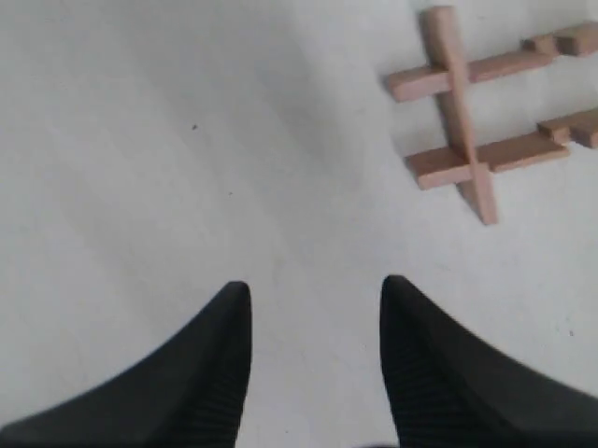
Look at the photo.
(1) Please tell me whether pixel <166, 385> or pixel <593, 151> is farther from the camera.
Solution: Pixel <593, 151>
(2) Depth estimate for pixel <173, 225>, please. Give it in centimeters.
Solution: 19.8 cm
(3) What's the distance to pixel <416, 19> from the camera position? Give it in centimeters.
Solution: 16.5 cm
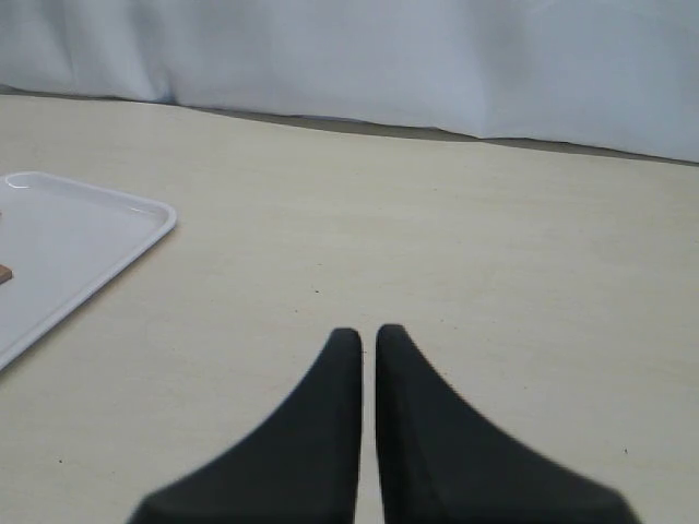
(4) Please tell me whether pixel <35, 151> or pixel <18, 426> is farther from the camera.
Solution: Pixel <35, 151>
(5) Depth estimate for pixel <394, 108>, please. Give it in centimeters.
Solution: 66.4 cm
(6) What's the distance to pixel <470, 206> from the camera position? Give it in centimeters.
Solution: 54.3 cm
